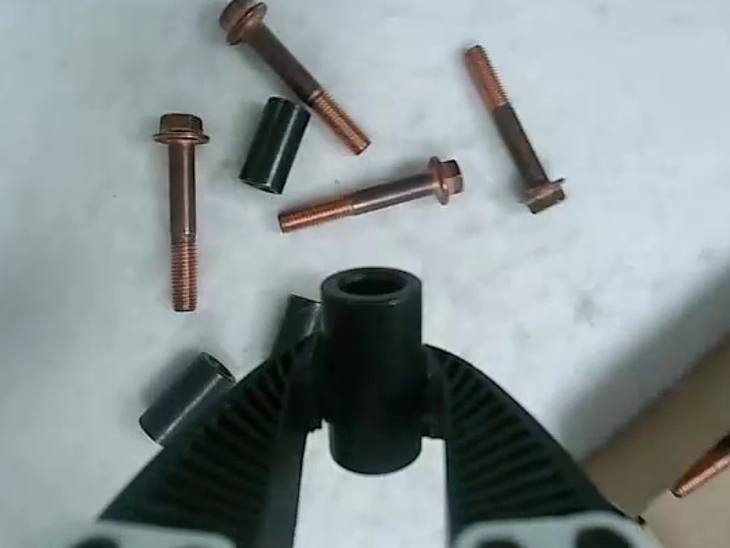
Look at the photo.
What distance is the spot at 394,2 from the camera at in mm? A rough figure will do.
243 mm
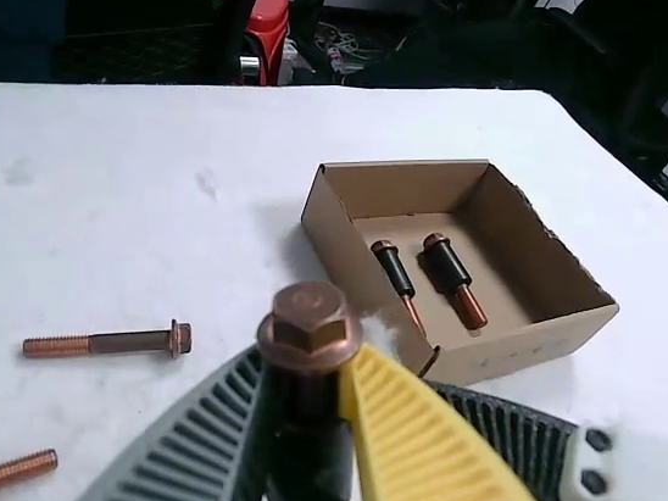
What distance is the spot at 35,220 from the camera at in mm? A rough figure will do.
311 mm
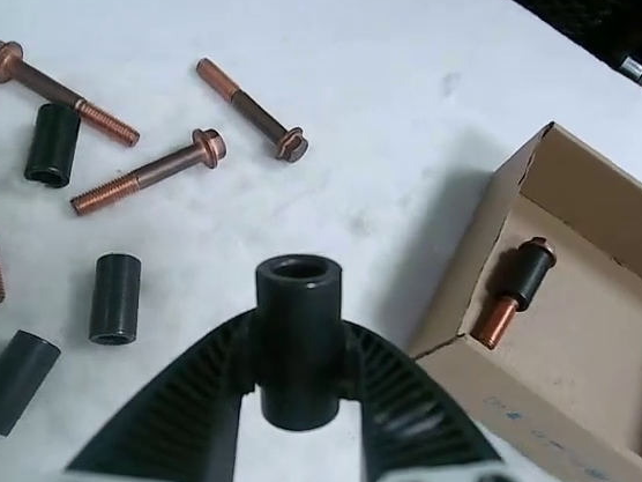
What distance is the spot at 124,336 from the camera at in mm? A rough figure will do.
201 mm
